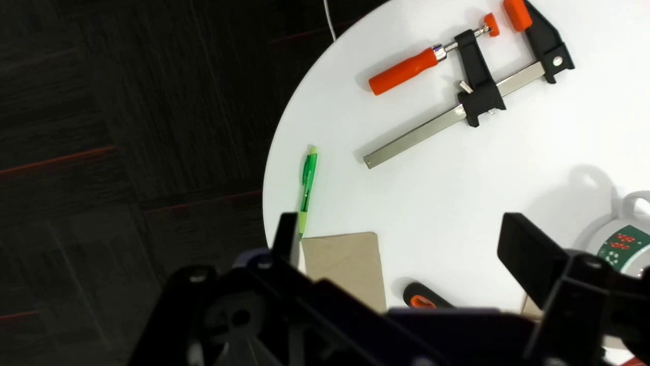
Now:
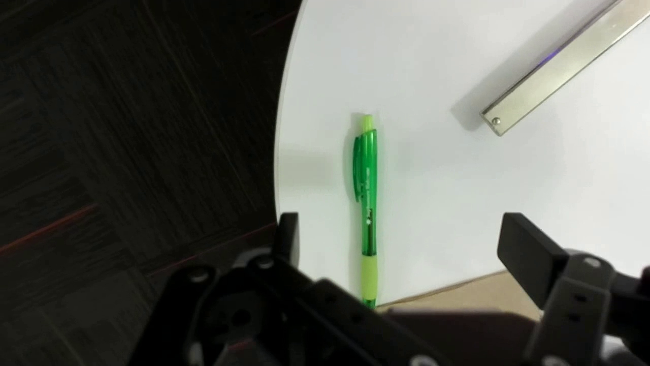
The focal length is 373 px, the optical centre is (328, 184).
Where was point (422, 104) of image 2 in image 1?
[340, 146]
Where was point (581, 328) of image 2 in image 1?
on the gripper
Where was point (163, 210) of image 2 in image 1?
[169, 162]
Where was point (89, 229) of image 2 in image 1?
[104, 165]
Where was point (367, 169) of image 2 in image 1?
[310, 170]
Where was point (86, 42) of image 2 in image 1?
[136, 18]
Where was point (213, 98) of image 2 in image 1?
[227, 85]
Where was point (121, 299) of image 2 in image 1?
[118, 227]
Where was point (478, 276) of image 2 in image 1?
[354, 233]
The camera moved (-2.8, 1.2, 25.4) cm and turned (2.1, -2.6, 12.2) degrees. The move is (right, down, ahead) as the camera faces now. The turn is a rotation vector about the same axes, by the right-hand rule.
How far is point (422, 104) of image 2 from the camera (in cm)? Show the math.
Same point in image 1: (340, 146)
Lens distortion: small
Corrected for the turn = (340, 146) rotated by (-2.1, 2.6, -12.2) degrees = (350, 156)
Shift in x = 350 − 422 = -72 px
Pixels from centre = 350 − 328 = 22 px
Depth = (focal length × move right − pixels from centre × move ahead) / shift = (373 × (-2.8) − 22 × 25.4) / (-72) = (-1044.4 − 558.8) / (-72) = -1603.2 / (-72) = 22.3 cm
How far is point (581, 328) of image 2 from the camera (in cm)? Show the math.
Same point in image 1: it moves with the camera, so can't triangulate
Estimated depth ≈ 8.1 cm
